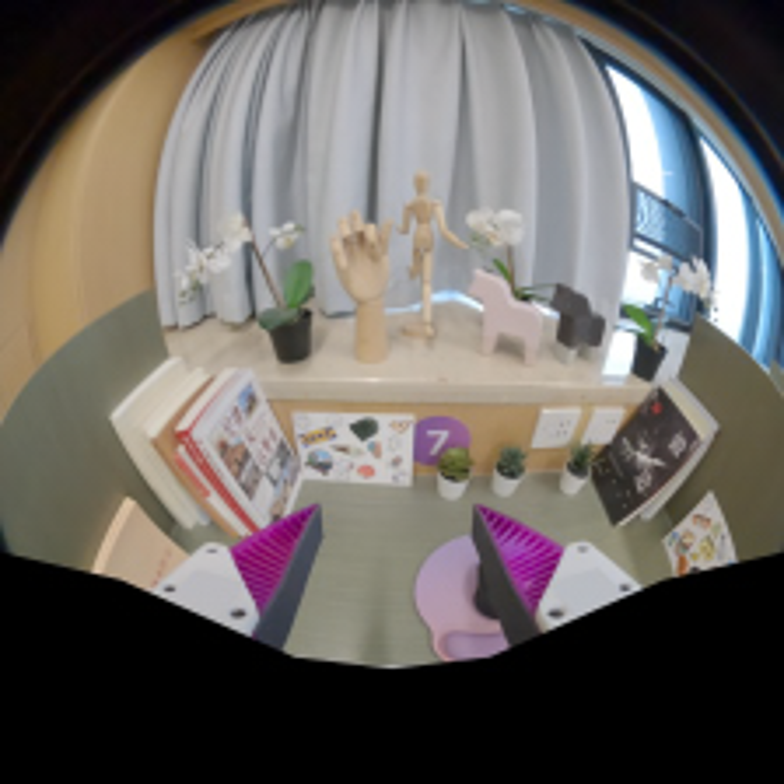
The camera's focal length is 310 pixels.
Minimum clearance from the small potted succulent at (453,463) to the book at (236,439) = 10 inches
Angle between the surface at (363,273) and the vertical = 10 degrees
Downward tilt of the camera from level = 33 degrees
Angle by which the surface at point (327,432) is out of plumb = 8 degrees
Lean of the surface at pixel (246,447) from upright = 13 degrees
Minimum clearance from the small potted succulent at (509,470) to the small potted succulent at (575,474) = 4 inches
